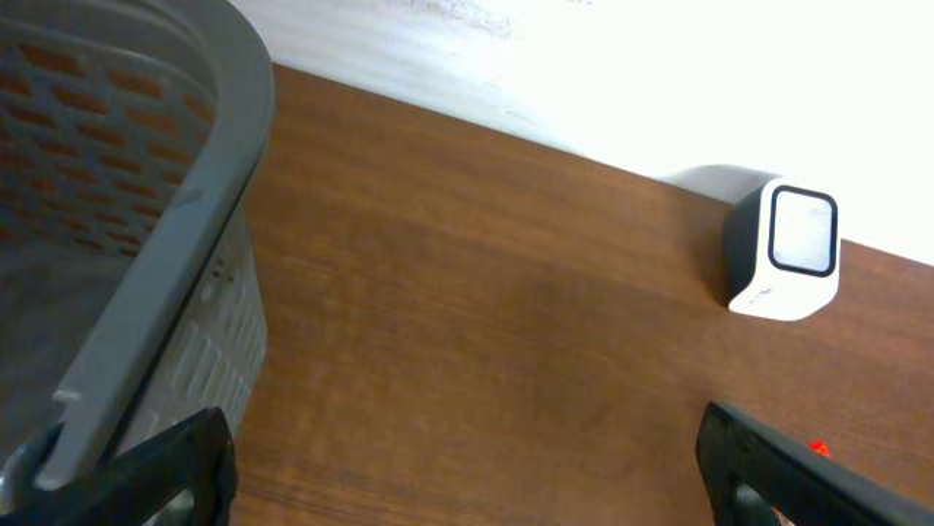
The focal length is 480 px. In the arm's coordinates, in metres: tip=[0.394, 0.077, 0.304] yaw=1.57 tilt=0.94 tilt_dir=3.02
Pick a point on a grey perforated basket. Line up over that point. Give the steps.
Grey perforated basket: pixel (137, 75)
Going straight down, the gripper lands at: (397, 489)
Gap right in the image ≈ -0.143 m
Gap up in the image ≈ 0.163 m
Image right, in the arm's axes = (cos(yaw), sin(yaw)) = (cos(1.57), sin(1.57)) = (0.001, 1.000)
Image up, in the arm's axes = (-sin(yaw), cos(yaw)) = (-1.000, 0.001)
Move = gap right × image right + gap up × image up = -0.143 × (0.001, 1.000) + 0.163 × (-1.000, 0.001) = (-0.163, -0.143) m
Target = tip + move = (0.394, 0.077) + (-0.163, -0.143) = (0.231, -0.066) m
Length of the move = √((-0.163)² + (-0.143)²) = 0.217 m
Lined up already (within 0.02 m)? 0.217 ≥ 0.02, so no
